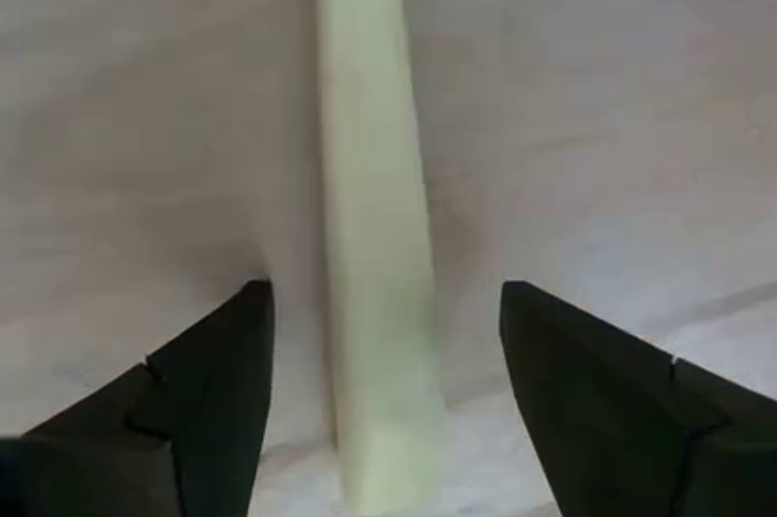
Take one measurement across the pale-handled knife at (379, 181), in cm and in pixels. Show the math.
Physical size ≈ 1.6 cm
Edge pixels: (325, 185), (424, 179)
Size in the image = √((424 - 325)² + (185 - 179)²) = 99 px
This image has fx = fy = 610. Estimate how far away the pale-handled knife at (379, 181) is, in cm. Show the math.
Depth = focal length · physical size / size in the image = 610 · 1.6 / 99 = 9.9 cm
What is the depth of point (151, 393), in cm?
6.7
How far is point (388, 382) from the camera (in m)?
0.110
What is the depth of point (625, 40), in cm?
9.4
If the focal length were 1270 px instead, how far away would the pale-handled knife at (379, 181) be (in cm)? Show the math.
Depth = focal length · physical size / size in the image = 1270 · 1.6 / 99 = 20.5 cm
